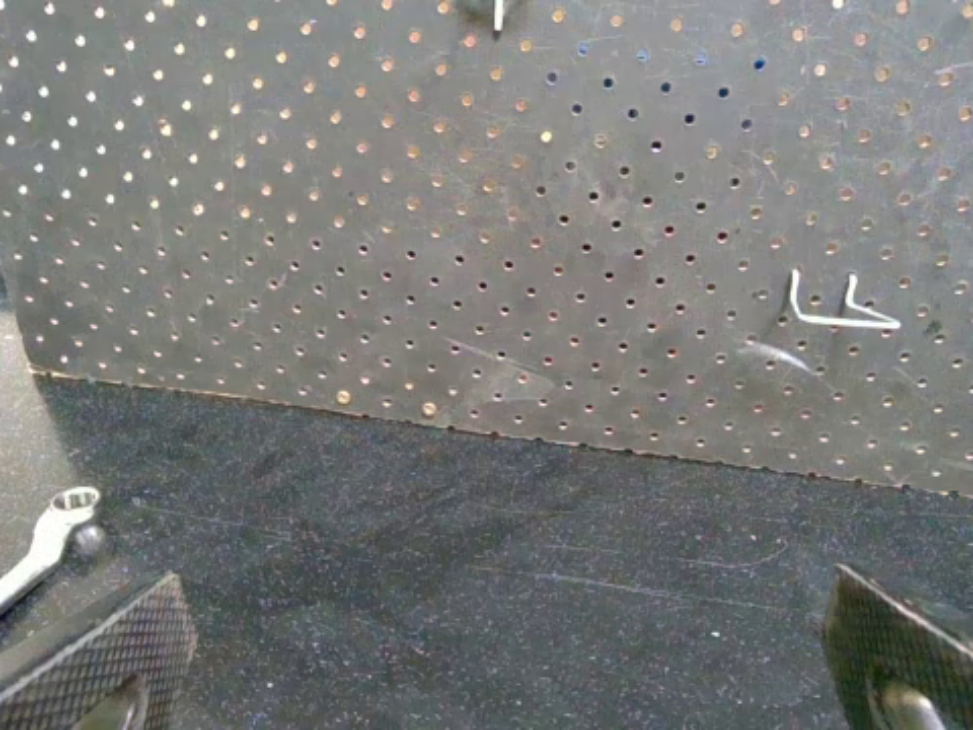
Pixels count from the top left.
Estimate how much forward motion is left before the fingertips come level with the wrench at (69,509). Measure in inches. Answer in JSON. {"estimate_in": 6.6}
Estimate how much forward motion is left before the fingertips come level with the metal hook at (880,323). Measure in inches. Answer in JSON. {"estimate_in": 9.6}
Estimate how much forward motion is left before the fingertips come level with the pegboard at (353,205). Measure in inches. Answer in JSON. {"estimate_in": 10.5}
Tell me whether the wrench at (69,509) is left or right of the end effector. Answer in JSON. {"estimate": "left"}
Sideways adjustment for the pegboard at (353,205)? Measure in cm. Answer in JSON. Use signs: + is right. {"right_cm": -8.9}
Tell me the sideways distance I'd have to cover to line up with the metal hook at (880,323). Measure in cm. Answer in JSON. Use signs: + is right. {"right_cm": 17.9}
